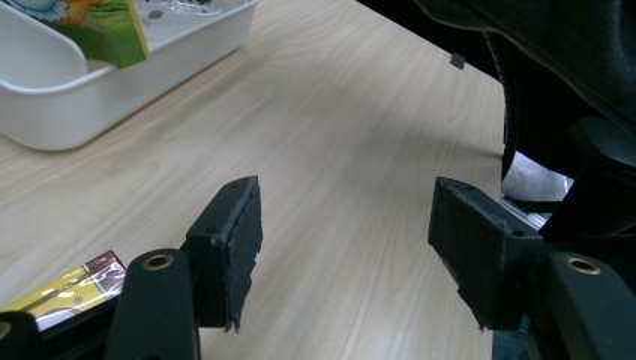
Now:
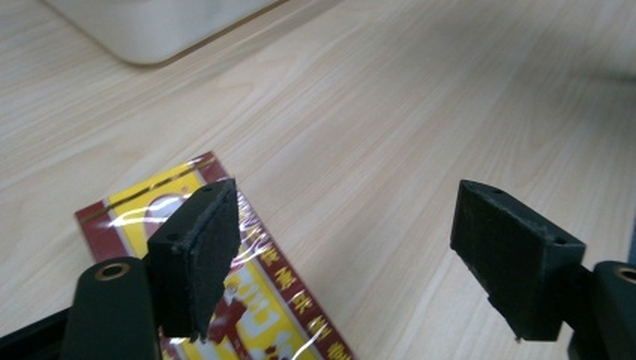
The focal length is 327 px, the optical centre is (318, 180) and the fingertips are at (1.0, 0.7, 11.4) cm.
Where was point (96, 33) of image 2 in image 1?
out of view
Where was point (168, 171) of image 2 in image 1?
[64, 276]
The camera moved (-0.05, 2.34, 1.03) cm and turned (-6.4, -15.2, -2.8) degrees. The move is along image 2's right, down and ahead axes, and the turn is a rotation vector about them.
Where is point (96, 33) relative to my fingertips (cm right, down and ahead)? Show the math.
Same point in image 1: out of view, so can't triangulate
Depth by eye: about 19.0 cm
Right of the camera = (x - centre x) * depth / focal length = (96 - 318) * 19.0 / 327 = -12.9 cm
Down from the camera = (y - centre y) * depth / focal length = (33 - 180) * 19.0 / 327 = -8.5 cm
Offset = (right, down, depth) - fingertips = (-12.9, -8.5, 19.0) - (1.0, 0.7, 11.4) = (-13.9, -9.2, 7.6) cm
Would the fingertips close on that exact spot? no
